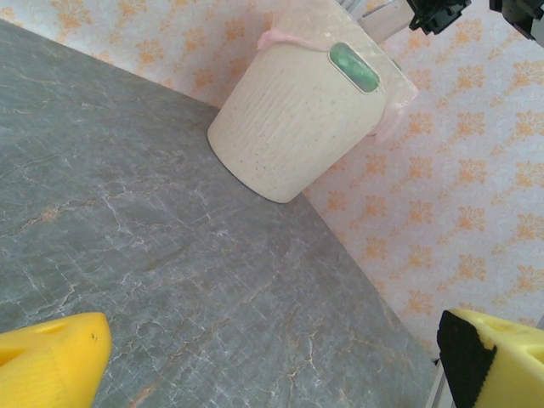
depth order point (297, 259) vs point (320, 229) - farther	point (320, 229)
depth order point (320, 334) vs point (387, 320) - farther	point (387, 320)
depth order point (180, 127) vs point (55, 108) - farther	point (180, 127)
lens-to-point (137, 158) distance (m)	0.429
straight-line distance point (387, 320) to point (320, 334) (m)	0.229
Distance (point (137, 158), point (320, 229)) (m)	0.400
